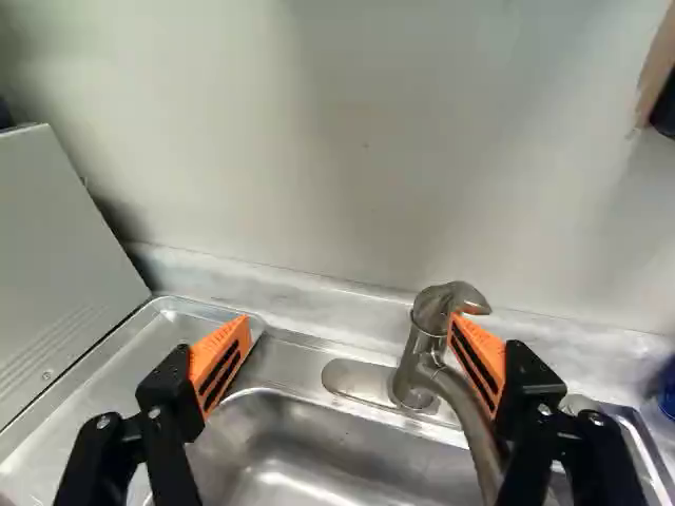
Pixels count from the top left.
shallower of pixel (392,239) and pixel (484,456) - Pixel (484,456).
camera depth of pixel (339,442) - 0.379 m.
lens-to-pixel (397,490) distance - 0.398 m.
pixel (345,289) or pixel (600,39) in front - Pixel (600,39).
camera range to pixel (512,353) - 0.124 m.
